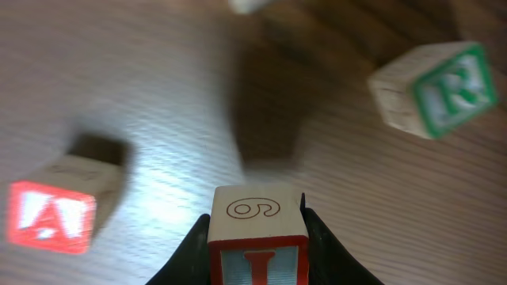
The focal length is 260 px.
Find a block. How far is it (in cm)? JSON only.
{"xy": [432, 88], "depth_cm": 10.0}
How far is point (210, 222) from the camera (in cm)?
8.2
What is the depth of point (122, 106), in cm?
12.3
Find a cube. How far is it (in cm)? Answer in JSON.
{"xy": [55, 210], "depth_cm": 10.3}
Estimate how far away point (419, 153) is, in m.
0.141
